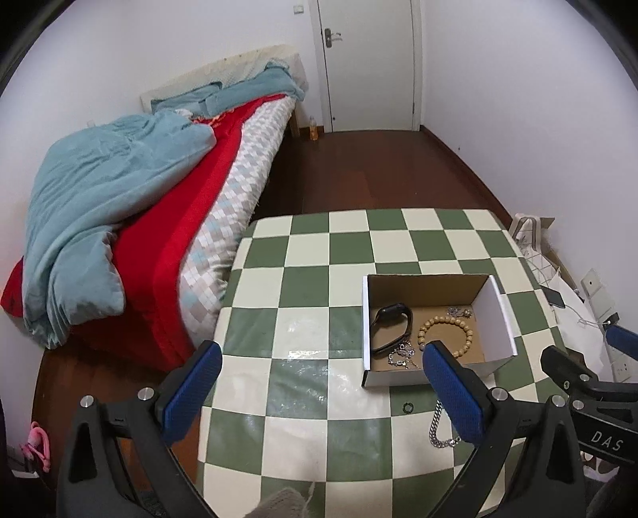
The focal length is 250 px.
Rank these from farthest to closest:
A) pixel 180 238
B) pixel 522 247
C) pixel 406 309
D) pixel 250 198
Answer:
pixel 522 247, pixel 250 198, pixel 180 238, pixel 406 309

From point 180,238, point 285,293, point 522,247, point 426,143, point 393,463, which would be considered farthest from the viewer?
point 426,143

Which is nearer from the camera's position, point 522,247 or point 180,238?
point 180,238

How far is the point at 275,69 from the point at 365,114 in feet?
3.05

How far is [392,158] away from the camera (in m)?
1.60

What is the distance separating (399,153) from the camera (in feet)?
5.44

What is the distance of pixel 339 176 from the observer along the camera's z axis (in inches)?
57.79

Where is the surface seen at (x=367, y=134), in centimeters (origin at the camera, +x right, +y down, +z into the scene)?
(42.3, -123.5, 196.3)

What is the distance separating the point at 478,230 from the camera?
428 millimetres

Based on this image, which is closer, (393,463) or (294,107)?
(393,463)

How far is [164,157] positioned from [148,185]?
0.446 ft

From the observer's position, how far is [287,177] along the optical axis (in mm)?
1530

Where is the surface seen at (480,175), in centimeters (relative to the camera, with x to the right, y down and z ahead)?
(101.2, -59.8, 122.7)

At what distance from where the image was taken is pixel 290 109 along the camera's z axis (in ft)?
4.39

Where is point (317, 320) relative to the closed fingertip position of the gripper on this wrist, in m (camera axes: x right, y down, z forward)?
(-0.005, 0.037, 0.211)

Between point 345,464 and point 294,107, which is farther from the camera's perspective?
point 294,107

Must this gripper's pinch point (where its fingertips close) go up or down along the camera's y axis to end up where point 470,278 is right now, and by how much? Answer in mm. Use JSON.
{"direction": "up", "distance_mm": 24}

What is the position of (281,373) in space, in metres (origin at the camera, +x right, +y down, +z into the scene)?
(-0.052, 0.134, 0.295)

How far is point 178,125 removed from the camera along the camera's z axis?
0.64 m

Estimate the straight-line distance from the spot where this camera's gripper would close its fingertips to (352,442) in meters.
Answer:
0.20

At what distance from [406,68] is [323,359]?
237.3cm

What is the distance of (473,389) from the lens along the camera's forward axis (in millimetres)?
68

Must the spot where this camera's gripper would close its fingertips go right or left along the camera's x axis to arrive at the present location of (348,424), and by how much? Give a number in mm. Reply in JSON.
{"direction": "right", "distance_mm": 33}

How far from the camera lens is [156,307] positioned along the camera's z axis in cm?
37.2

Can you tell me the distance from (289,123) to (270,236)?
6.574 feet

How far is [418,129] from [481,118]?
1.09 m

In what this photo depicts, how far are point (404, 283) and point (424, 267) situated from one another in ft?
0.35
